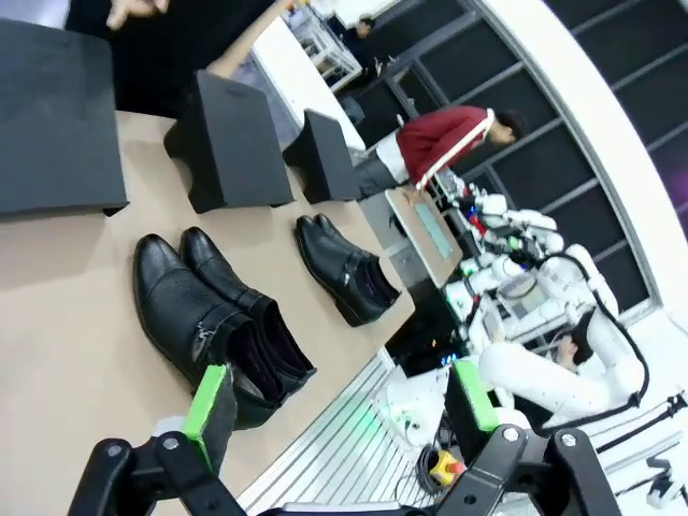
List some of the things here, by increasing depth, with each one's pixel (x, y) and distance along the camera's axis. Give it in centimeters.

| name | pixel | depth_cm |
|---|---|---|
| black box | [59, 149] | 33.0 |
| black leather shoe | [187, 321] | 40.7 |
| black leather shoe | [198, 251] | 50.5 |
| black box | [226, 137] | 60.7 |
| black leather shoe | [341, 271] | 78.3 |
| black leather shoe | [386, 295] | 83.2 |
| black box | [320, 153] | 93.5 |

